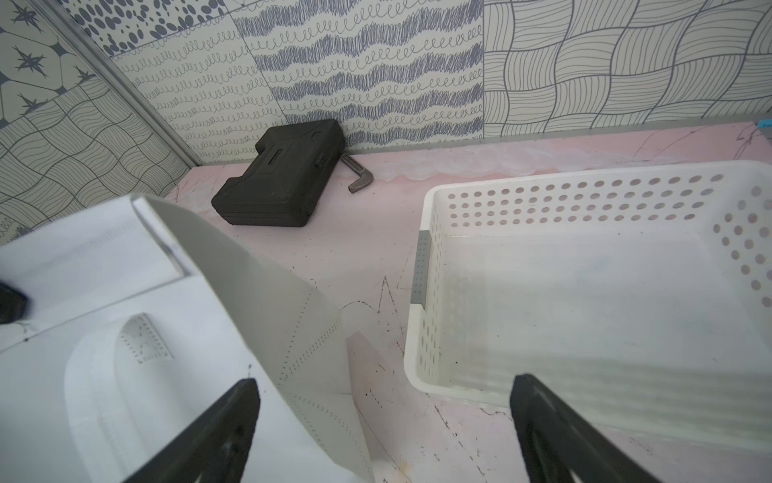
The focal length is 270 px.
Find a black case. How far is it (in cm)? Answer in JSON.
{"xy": [280, 176], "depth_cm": 47.9}
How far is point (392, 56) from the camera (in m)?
0.448
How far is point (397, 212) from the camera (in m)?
0.437
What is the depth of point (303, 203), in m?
0.461
